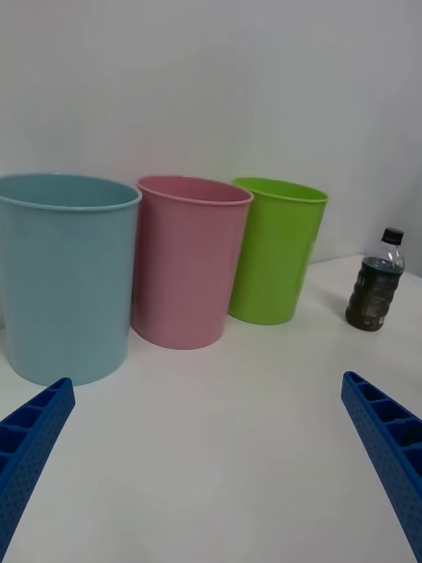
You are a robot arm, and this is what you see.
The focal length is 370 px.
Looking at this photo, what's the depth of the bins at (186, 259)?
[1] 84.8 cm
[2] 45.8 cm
[2] 45.8 cm
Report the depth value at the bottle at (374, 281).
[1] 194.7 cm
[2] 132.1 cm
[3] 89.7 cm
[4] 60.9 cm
[4] 60.9 cm
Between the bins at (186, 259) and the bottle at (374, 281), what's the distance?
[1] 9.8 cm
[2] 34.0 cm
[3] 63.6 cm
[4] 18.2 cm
[2] 34.0 cm
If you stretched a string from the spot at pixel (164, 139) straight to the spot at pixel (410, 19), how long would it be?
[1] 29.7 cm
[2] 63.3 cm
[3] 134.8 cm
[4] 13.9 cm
[2] 63.3 cm
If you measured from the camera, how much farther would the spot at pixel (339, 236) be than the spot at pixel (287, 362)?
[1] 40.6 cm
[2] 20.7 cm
[1] 40.6 cm
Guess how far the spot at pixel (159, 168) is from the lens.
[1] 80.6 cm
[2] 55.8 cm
[2] 55.8 cm
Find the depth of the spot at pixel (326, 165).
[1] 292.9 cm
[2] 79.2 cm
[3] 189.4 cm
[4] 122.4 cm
[2] 79.2 cm
